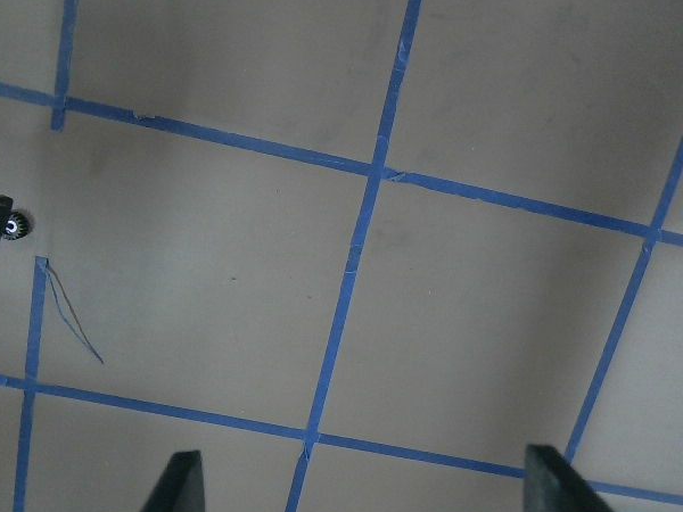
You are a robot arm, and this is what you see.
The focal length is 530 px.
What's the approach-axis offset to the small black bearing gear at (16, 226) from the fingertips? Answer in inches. 10.2 inches
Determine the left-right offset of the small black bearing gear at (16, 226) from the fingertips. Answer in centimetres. left: 25.0 centimetres
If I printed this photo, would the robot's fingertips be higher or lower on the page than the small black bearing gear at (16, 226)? lower
